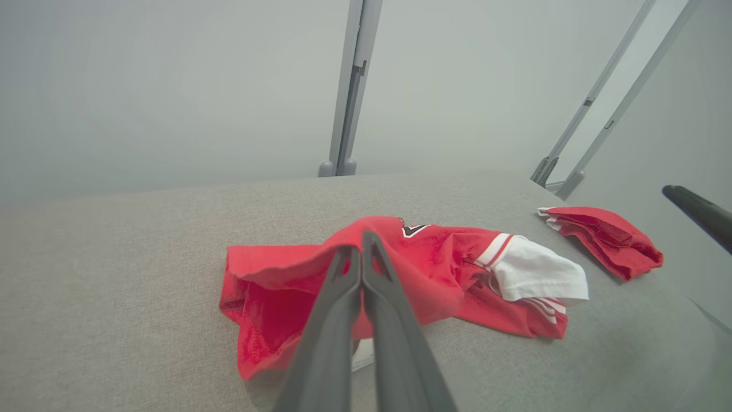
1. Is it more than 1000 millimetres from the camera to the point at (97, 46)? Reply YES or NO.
NO.
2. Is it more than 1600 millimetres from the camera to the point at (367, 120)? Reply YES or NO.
NO.
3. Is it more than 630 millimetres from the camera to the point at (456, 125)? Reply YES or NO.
YES.
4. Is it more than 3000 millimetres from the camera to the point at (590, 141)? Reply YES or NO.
NO.
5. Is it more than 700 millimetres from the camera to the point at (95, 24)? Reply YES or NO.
NO.
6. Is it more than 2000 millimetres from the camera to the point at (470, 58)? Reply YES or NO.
NO.
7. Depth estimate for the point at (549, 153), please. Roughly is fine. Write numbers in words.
One thousand two hundred twenty millimetres.
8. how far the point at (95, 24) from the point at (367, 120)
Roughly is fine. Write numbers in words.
Five hundred fifty-eight millimetres.
